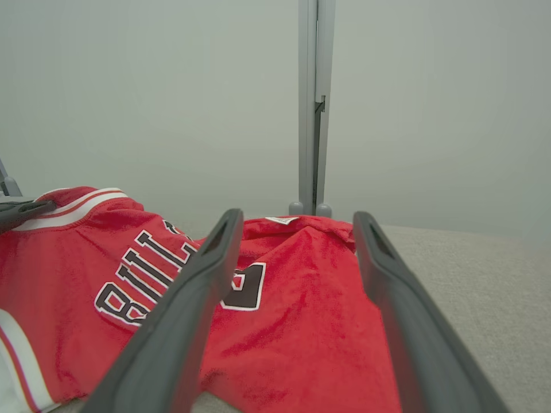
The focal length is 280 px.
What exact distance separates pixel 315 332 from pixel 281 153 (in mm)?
508

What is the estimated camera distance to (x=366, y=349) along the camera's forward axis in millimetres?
200

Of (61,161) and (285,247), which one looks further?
(61,161)

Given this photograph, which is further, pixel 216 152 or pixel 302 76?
pixel 216 152

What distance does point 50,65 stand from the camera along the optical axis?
727 millimetres

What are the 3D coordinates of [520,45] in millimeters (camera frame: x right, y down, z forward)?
(440, -292, 448)

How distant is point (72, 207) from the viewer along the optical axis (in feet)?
0.924

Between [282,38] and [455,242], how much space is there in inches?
19.43

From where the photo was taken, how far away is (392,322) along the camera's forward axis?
6.8 cm

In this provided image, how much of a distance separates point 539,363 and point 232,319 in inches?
9.66

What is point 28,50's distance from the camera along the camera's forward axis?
2.375ft

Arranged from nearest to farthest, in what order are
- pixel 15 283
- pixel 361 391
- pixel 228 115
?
pixel 361 391, pixel 15 283, pixel 228 115

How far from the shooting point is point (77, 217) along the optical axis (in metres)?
0.282

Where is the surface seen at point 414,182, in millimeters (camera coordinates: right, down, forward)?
(318, -57, 615)

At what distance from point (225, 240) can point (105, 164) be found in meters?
0.879

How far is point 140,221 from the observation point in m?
0.288

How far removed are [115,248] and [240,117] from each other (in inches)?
18.29

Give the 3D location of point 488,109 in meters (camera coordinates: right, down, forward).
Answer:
(0.419, -0.193, 0.508)

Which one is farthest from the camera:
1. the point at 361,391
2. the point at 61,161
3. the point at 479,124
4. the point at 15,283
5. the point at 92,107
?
the point at 61,161

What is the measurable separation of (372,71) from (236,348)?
0.548m

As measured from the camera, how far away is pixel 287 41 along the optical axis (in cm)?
56.0

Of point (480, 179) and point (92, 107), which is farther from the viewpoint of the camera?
point (92, 107)

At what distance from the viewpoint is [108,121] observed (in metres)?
0.759
